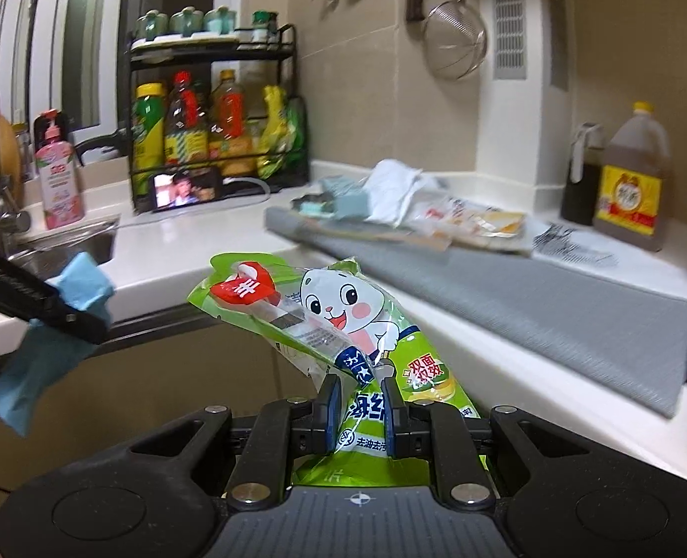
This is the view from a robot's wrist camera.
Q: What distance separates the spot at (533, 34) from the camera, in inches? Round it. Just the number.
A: 21
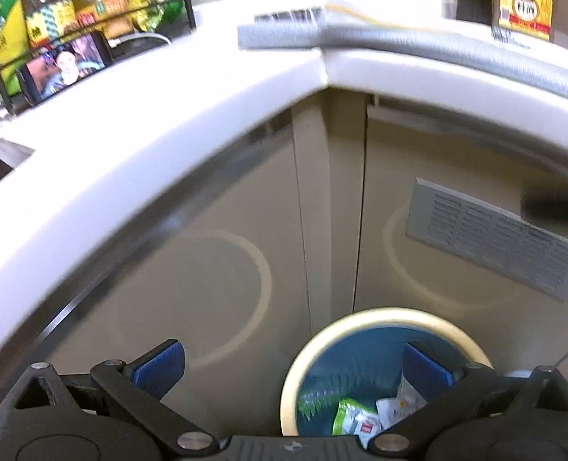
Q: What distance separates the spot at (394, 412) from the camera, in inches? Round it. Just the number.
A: 21
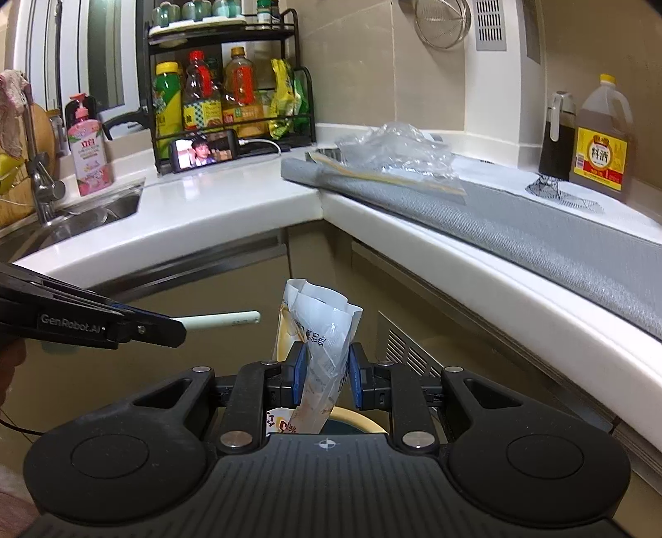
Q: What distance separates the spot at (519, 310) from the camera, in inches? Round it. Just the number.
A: 7
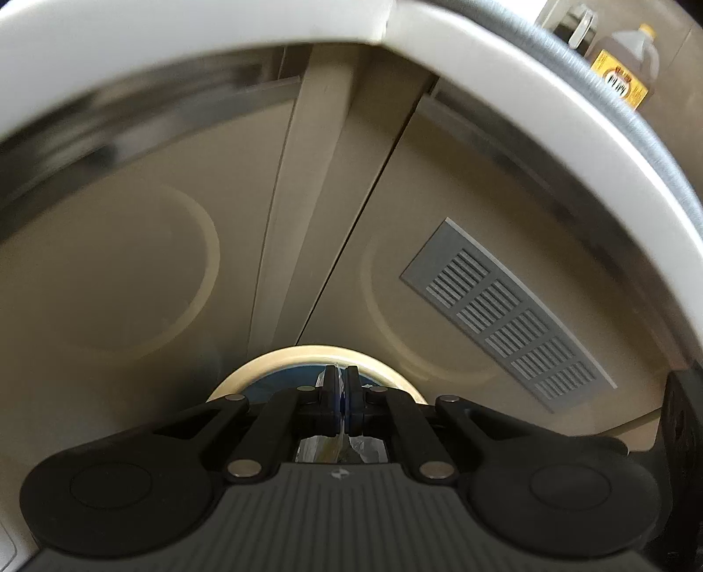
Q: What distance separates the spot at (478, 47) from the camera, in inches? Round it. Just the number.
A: 5
